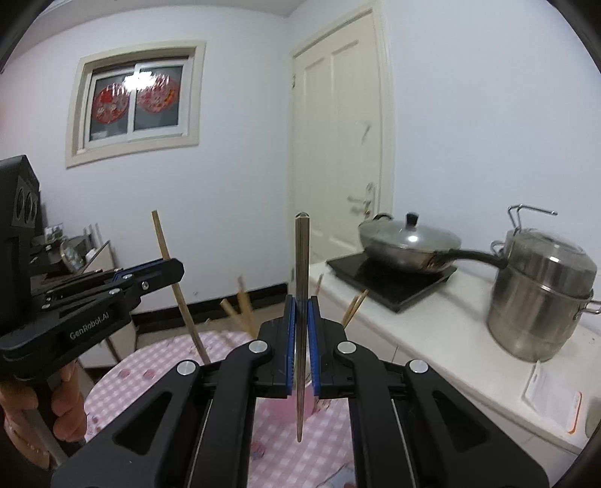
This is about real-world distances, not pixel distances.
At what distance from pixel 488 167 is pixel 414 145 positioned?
323 millimetres

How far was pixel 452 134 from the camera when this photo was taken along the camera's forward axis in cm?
62.2

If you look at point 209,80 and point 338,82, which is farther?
point 209,80

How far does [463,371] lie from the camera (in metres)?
0.292

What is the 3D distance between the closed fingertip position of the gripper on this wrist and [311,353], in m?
0.049

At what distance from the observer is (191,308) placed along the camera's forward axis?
163.6cm

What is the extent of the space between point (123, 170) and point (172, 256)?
2.332 ft

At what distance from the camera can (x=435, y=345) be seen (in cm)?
37.2

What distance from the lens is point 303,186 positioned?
1.561 m

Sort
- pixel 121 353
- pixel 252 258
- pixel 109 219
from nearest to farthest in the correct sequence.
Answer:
pixel 121 353 → pixel 109 219 → pixel 252 258

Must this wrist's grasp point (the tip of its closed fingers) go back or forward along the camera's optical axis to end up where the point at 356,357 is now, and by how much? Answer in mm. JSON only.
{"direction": "back", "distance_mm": 56}

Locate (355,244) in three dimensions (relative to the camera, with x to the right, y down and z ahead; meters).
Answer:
(0.300, -0.003, 1.201)

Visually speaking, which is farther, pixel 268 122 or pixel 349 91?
pixel 268 122

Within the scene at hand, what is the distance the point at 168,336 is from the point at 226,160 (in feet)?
4.370

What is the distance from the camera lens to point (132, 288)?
11.0 cm

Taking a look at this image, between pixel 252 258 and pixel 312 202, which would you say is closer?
pixel 312 202

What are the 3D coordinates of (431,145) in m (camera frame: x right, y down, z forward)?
(0.498, -0.376, 0.716)

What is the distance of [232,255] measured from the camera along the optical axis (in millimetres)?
1709

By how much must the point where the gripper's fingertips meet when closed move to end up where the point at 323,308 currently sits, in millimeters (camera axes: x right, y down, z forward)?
(68, 142, 508)

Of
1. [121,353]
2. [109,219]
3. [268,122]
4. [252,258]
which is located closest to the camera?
[121,353]

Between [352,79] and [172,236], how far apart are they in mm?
1490

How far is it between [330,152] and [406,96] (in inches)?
23.04

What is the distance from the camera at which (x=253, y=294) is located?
188.0 cm

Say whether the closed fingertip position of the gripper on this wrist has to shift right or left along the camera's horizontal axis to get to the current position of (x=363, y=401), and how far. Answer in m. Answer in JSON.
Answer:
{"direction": "right", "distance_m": 0.017}

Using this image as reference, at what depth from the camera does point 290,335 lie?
0.290 ft

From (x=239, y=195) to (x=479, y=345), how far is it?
5.253 ft

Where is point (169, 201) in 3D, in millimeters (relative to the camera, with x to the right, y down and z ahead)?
(-875, -297, 1378)
